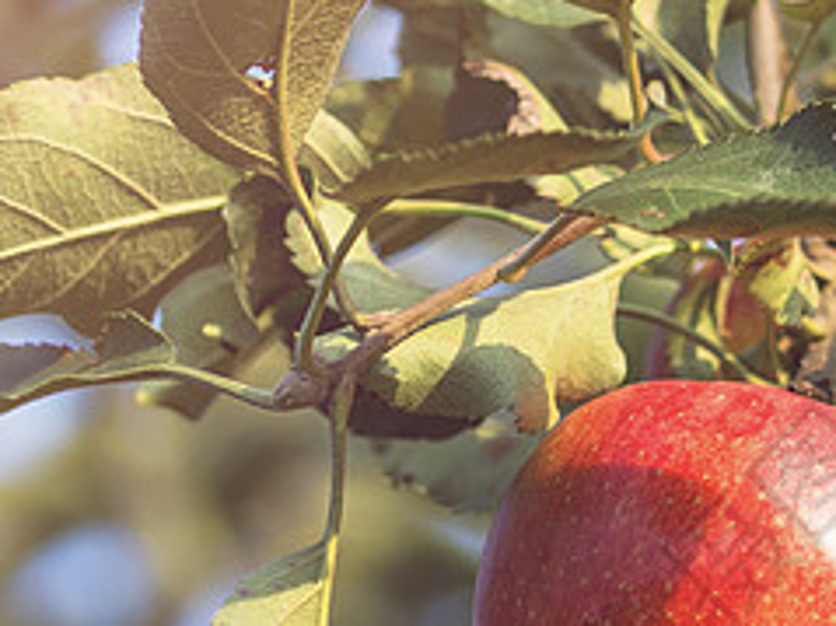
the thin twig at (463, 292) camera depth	36 centimetres.
